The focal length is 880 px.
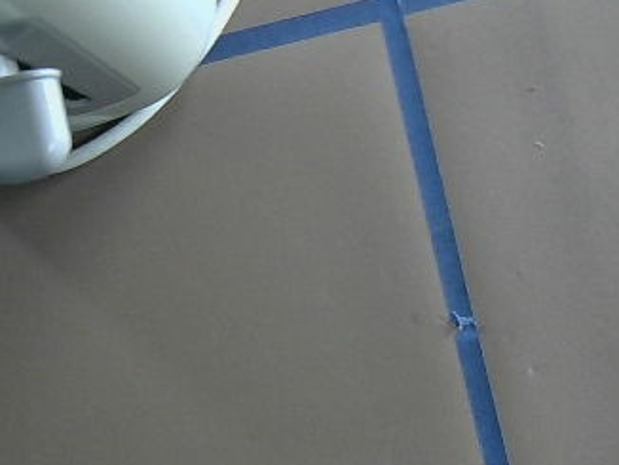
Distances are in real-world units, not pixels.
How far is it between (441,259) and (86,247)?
0.482 ft

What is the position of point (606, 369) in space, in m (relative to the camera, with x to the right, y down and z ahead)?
(0.123, 0.057, 0.357)

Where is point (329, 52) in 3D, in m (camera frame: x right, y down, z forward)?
(0.008, -0.074, 0.368)

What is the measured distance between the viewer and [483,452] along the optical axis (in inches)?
14.17

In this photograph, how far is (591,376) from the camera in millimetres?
358

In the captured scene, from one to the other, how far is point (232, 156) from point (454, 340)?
11.9 centimetres

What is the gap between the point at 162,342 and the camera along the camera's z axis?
370mm

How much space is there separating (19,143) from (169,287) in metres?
0.14

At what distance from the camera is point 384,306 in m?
0.36

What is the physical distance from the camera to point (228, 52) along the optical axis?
14.60 inches

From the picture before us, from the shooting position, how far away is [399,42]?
0.37 m

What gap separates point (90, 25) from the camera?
247 millimetres

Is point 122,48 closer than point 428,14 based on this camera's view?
Yes

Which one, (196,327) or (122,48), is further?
(196,327)

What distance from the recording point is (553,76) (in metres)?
0.36

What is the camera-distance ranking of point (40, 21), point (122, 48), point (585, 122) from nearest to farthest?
point (40, 21) < point (122, 48) < point (585, 122)

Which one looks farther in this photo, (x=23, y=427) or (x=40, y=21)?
(x=23, y=427)

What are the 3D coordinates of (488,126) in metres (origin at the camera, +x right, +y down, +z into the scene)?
(0.074, -0.044, 0.363)

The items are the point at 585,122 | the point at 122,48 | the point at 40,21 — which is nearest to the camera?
the point at 40,21

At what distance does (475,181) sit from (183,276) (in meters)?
0.13

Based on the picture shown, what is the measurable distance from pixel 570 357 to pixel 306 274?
0.12 meters

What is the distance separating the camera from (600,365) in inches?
14.07
